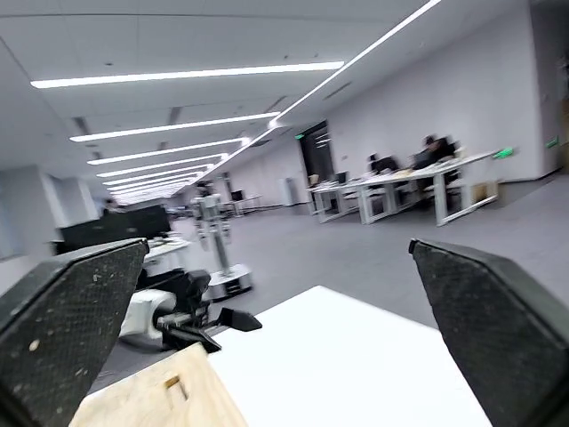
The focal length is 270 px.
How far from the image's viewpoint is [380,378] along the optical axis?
1.537ft

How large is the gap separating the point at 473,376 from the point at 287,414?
0.46 metres

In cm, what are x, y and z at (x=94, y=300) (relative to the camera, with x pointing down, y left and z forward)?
(1.8, 4.9, 7.1)

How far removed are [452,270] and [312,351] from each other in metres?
0.56

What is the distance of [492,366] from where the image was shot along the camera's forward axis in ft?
0.20

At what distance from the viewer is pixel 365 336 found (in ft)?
1.91

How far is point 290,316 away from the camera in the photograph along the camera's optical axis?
2.428 ft

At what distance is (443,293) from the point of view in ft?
0.26

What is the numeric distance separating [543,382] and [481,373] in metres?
0.02

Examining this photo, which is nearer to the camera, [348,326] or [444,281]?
[444,281]

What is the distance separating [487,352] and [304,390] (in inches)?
19.50

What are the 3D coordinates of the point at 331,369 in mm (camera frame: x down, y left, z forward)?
(263, -96, 516)

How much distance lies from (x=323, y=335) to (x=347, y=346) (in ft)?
0.22

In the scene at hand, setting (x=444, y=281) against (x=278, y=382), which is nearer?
(x=444, y=281)

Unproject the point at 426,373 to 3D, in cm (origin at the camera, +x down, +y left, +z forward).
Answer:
(23.8, -24.5, 45.5)

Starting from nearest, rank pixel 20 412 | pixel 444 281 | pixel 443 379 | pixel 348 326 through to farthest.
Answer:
pixel 20 412, pixel 444 281, pixel 443 379, pixel 348 326

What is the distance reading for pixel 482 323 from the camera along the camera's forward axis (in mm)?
63

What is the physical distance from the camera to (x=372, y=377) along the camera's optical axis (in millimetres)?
475

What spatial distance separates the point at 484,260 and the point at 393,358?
0.52 m

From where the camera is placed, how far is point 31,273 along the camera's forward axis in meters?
0.06

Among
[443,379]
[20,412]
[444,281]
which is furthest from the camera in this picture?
[443,379]

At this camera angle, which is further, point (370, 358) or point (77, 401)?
point (370, 358)

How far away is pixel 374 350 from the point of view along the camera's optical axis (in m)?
0.54
